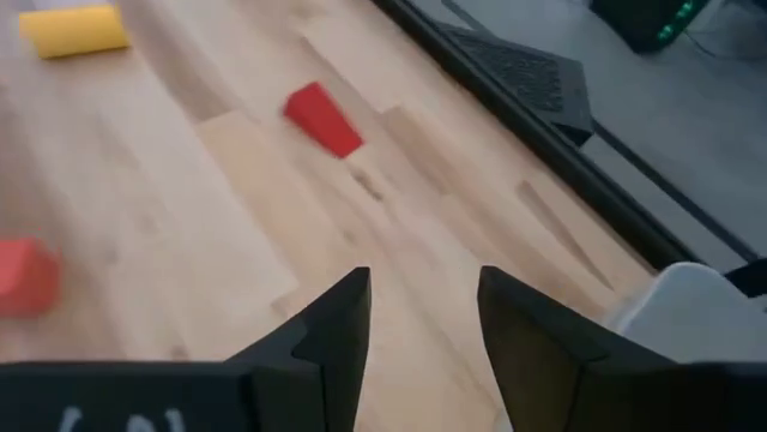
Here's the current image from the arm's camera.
How wide does the hand have to open to take the red block seen at (313, 109)?
A. 0.017 m
B. 0.085 m
C. 0.050 m
D. 0.030 m
D
the depth at the red block seen at (313, 109)?
A. 0.290 m
B. 0.146 m
A
Work out how long the red block seen at (313, 109) is.
A. 0.016 m
B. 0.031 m
C. 0.060 m
C
